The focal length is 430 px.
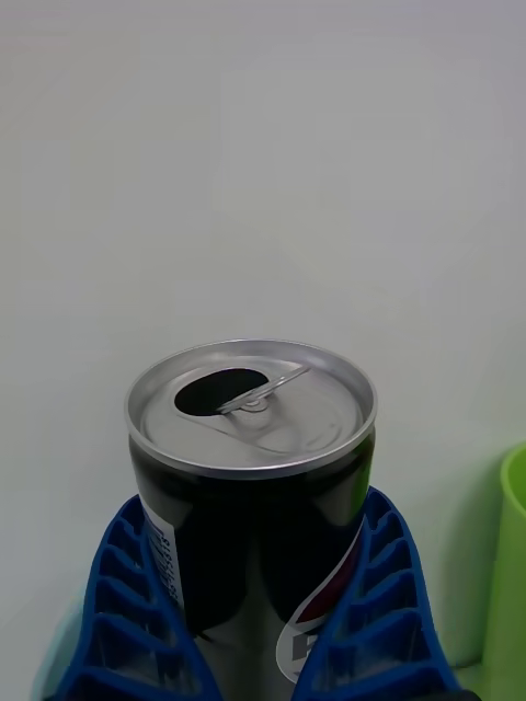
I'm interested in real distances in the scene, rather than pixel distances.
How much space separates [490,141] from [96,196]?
0.690 feet

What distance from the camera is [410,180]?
23.2cm

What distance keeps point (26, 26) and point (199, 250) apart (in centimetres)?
11.1

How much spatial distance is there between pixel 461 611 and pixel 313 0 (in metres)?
0.441

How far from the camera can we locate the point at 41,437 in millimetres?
229

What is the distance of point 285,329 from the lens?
243 mm

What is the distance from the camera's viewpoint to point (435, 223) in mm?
244

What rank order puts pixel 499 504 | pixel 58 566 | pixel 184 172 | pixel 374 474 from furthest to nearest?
pixel 499 504 → pixel 374 474 → pixel 58 566 → pixel 184 172

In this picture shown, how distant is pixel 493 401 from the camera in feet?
0.975

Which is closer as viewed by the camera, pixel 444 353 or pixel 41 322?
pixel 41 322

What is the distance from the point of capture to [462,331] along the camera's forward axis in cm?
27.2

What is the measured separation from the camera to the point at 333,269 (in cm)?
23.8

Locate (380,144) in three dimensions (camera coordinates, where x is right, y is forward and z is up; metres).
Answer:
(0.062, 0.222, 0.108)

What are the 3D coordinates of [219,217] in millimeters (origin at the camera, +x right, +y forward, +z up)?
(-21, 215, 68)

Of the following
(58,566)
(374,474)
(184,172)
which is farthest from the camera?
(374,474)

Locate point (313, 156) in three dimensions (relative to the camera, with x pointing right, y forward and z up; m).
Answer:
(0.026, 0.216, 0.099)

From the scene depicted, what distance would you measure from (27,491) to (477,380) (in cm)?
28.5

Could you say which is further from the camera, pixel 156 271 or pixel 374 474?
pixel 374 474

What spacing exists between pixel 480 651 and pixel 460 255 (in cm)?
36.2

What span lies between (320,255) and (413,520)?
0.211 metres

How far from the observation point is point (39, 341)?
21.3cm

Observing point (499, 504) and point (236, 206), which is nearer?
point (236, 206)

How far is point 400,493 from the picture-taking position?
30.5 cm
